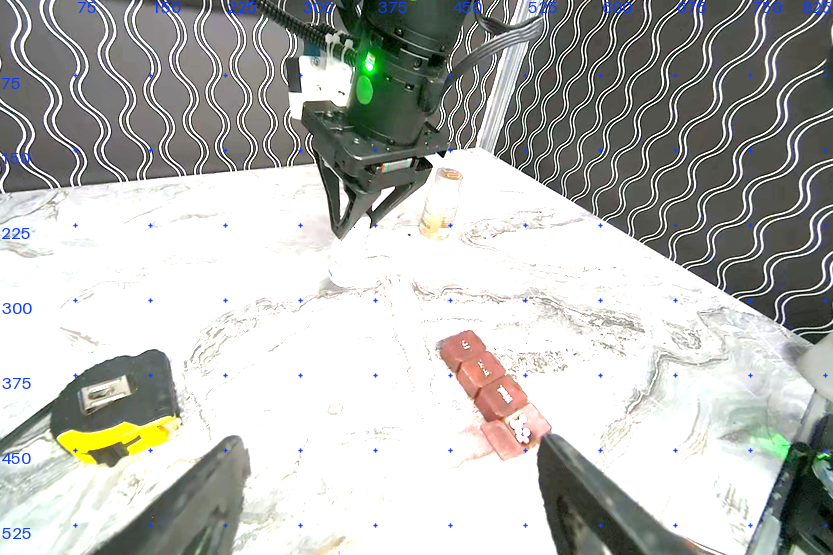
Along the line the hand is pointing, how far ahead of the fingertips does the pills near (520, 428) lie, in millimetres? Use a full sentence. Only counting the approach direction, the pills near (520, 428) is forward of the fingertip plane by 129 mm.
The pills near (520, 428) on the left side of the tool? nope
